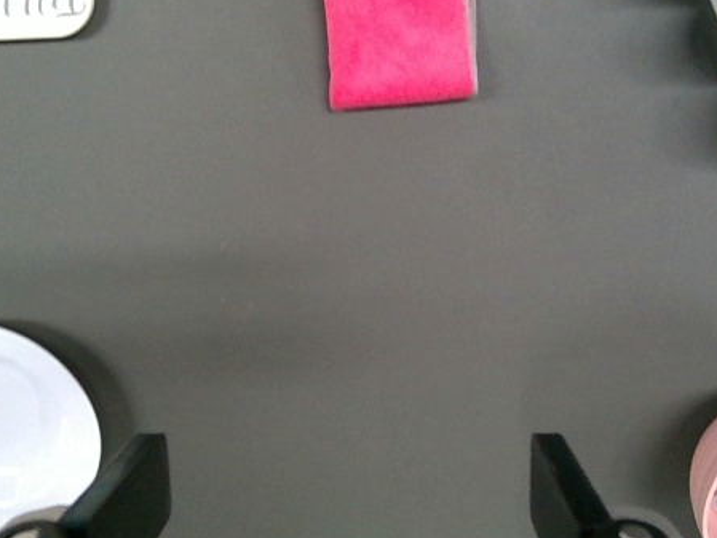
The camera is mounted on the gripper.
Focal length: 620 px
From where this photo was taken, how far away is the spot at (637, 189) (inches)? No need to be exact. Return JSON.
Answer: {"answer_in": 21}
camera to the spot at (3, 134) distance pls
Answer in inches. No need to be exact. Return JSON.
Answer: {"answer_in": 21}
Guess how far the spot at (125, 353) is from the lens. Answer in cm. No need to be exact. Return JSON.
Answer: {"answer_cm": 59}
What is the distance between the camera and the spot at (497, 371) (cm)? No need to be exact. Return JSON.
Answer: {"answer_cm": 58}
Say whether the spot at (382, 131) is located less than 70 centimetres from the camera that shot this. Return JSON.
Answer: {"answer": true}
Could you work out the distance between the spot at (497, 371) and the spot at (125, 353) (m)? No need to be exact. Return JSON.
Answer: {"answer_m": 0.35}
